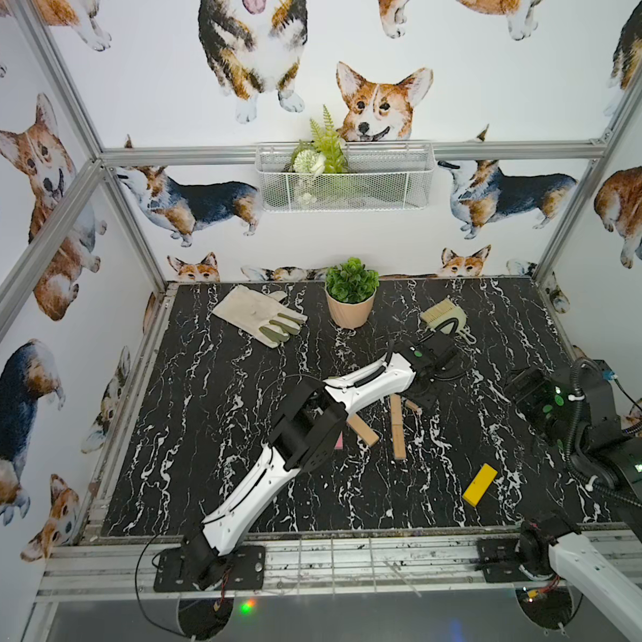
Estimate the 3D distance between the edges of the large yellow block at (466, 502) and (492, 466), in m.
0.094
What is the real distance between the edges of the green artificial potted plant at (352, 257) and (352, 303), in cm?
12.0
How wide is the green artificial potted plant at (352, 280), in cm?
14.3
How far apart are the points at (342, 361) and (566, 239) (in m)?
0.722
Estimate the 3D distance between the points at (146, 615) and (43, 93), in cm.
97.6
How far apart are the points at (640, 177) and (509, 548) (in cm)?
82.8
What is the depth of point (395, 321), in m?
1.147
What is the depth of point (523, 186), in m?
1.047
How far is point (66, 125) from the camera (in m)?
0.853
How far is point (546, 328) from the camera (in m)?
1.126
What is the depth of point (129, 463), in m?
0.888
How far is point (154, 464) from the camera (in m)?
0.887
